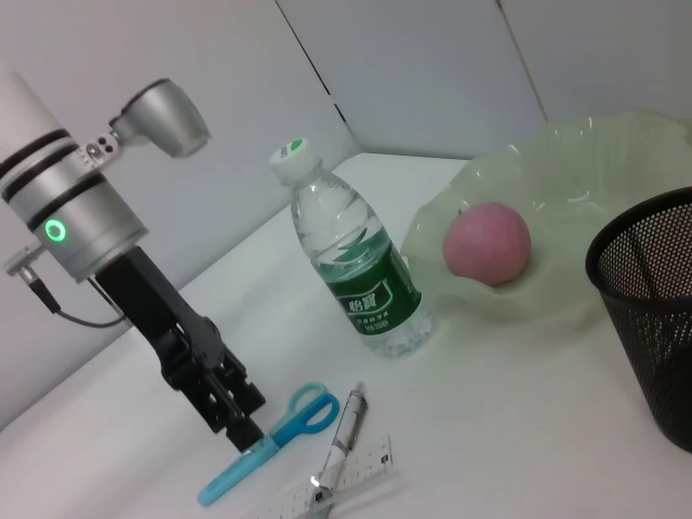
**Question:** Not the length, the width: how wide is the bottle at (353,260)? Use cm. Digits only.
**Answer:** 5.9

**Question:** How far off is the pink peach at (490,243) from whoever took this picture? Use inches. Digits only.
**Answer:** 18.9

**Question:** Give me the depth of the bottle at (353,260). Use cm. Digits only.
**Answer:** 46.3

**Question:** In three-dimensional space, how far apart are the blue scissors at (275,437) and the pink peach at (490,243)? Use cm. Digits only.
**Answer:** 21.6

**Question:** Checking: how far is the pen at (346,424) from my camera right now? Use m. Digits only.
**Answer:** 0.458

